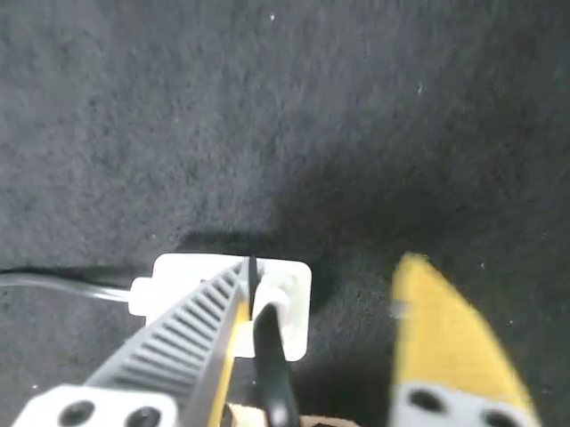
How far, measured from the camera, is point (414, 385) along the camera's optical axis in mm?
79

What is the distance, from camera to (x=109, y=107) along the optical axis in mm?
118

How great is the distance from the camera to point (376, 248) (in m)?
0.137

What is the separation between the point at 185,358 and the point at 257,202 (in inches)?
2.21

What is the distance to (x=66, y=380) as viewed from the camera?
0.162 m

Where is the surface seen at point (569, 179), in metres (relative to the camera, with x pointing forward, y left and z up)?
(0.127, -0.092, 0.009)

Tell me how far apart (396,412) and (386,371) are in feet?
0.307

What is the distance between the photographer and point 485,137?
121mm

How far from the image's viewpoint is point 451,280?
0.469ft

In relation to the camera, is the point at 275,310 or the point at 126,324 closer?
the point at 275,310

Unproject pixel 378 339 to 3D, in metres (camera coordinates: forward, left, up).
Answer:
(0.153, -0.039, -0.049)

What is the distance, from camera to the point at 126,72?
4.50 inches

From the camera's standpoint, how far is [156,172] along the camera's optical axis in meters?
0.127

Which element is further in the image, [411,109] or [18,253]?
[18,253]

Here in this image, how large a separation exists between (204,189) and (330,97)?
0.048 meters

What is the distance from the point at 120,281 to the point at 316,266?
6.9 centimetres

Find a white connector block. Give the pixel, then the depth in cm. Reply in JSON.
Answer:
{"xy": [298, 285], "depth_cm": 12.5}

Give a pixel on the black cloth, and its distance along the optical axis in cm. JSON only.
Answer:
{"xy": [268, 107], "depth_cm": 11.8}

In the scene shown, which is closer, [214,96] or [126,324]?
[214,96]
